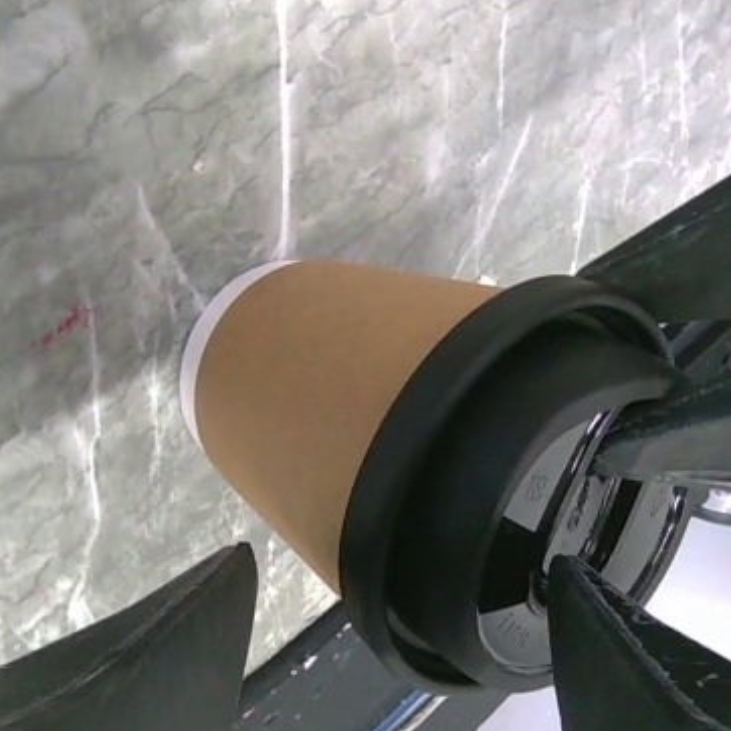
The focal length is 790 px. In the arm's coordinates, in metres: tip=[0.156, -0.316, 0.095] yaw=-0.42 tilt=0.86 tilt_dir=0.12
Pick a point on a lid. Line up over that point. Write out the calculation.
Lid: at (453, 491)
Where the gripper would land: (398, 569)
Gap right in the picture ≈ -0.002 m
Gap up in the picture ≈ 0.023 m
Picture right, in the arm's axes = (cos(yaw), sin(yaw)) = (cos(-0.42), sin(-0.42)) = (0.913, -0.408)
Picture up, in the arm's axes = (-sin(yaw), cos(yaw)) = (0.408, 0.913)
Move = gap right * picture right + gap up * picture up = -0.002 * (0.913, -0.408) + 0.023 * (0.408, 0.913) = (0.008, 0.022) m
Goal = tip + move = (0.156, -0.316) + (0.008, 0.022) = (0.164, -0.294) m
Length of the move = sqrt(0.008^2 + 0.022^2) = 0.023 m
Lined up before moving (within 0.02 m)? 0.023 >= 0.02, so no
